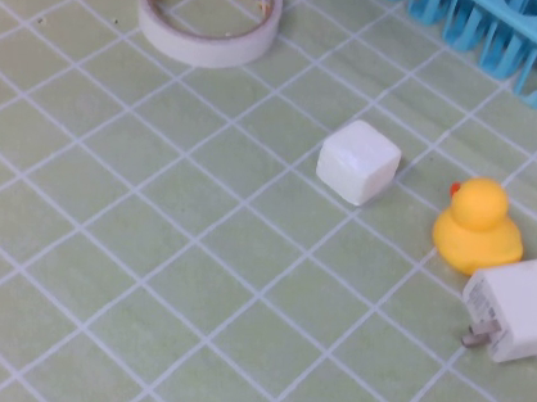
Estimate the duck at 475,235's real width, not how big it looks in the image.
around 1.6 inches

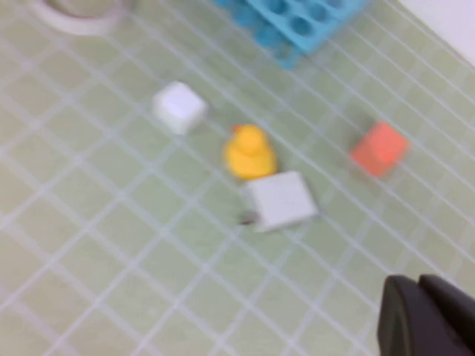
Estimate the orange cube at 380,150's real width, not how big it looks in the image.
around 2.0 inches

